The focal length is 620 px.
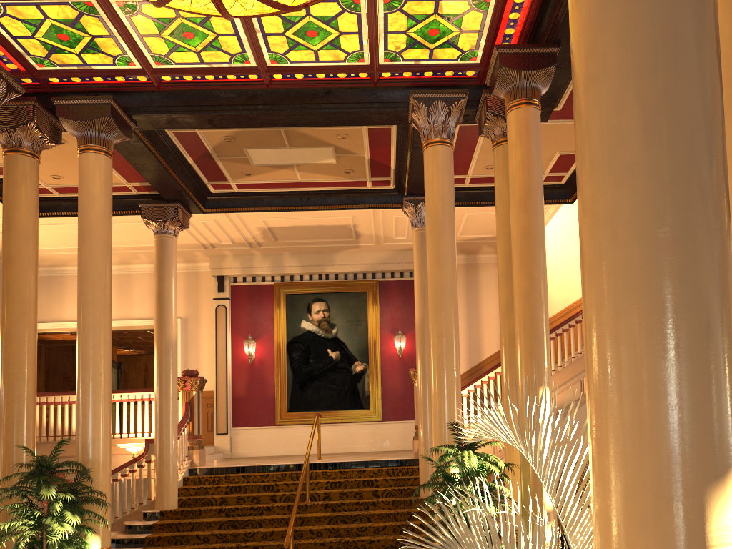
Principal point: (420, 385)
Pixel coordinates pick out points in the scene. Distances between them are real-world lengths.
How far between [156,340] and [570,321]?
24.0ft

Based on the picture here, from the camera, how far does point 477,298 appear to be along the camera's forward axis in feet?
51.0

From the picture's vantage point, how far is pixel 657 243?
1.38m

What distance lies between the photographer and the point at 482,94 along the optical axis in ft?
23.3

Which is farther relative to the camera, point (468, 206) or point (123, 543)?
point (468, 206)

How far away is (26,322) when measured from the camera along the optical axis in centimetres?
689

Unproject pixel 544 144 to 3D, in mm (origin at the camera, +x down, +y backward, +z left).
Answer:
(-3577, -9217, -1869)

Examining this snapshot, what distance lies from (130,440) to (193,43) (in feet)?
23.4

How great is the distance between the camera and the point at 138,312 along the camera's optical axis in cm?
1518

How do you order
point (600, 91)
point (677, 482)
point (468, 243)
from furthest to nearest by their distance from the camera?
point (468, 243) → point (600, 91) → point (677, 482)

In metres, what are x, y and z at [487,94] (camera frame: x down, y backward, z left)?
(-3.31, -7.07, -0.78)

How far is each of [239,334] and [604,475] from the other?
568 inches

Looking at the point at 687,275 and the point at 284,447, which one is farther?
the point at 284,447

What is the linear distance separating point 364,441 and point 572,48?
13.6 metres

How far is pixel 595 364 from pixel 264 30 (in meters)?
6.32

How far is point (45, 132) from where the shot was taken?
7.07m

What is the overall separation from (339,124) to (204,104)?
63.0 inches

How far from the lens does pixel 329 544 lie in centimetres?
903

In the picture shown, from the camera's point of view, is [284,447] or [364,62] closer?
[364,62]

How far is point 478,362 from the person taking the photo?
1545 centimetres

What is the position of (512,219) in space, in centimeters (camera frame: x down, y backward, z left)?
(-171, -641, -98)

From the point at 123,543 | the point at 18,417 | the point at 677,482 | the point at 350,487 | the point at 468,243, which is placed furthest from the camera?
the point at 468,243

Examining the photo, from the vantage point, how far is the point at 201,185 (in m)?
10.1
